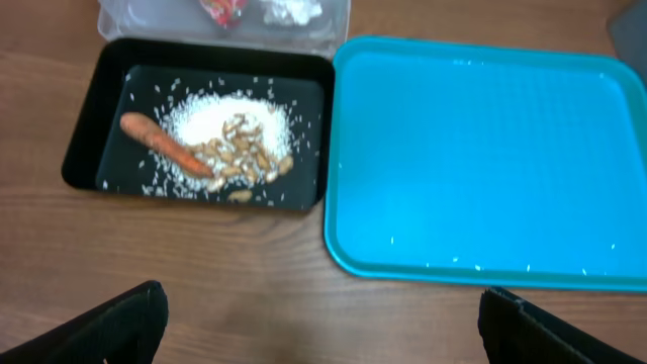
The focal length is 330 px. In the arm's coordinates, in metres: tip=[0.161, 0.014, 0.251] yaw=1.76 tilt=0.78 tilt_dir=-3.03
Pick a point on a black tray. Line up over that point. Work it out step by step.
Black tray: pixel (104, 156)
Spot straight below the gripper: (305, 292)
Gap right in the image ≈ -0.232 m
Gap up in the image ≈ 0.145 m
Image right, in the arm's axes = (cos(yaw), sin(yaw)) = (cos(1.76), sin(1.76)) = (-0.188, 0.982)
Image up, in the arm's axes = (-sin(yaw), cos(yaw)) = (-0.982, -0.188)
Move = gap right × image right + gap up × image up = -0.232 × (-0.188, 0.982) + 0.145 × (-0.982, -0.188) = (-0.099, -0.255) m
New position = tip + move = (0.161, 0.014) + (-0.099, -0.255) = (0.062, -0.241) m
Distance to move = √((-0.099)² + (-0.255)²) = 0.274 m
Already lined up (within 0.02 m)? 0.274 ≥ 0.02, so no
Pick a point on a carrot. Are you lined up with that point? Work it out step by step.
Carrot: pixel (140, 127)
Spot straight below the gripper: (305, 292)
Gap right in the image ≈ -0.185 m
Gap up in the image ≈ 0.170 m
Image right, in the arm's axes = (cos(yaw), sin(yaw)) = (cos(1.76), sin(1.76)) = (-0.188, 0.982)
Image up, in the arm's axes = (-sin(yaw), cos(yaw)) = (-0.982, -0.188)
Move = gap right × image right + gap up × image up = -0.185 × (-0.188, 0.982) + 0.170 × (-0.982, -0.188) = (-0.132, -0.214) m
New position = tip + move = (0.161, 0.014) + (-0.132, -0.214) = (0.029, -0.200) m
Distance to move = √((-0.132)² + (-0.214)²) = 0.251 m
Lined up (within 0.02 m)? 0.251 ≥ 0.02, so no
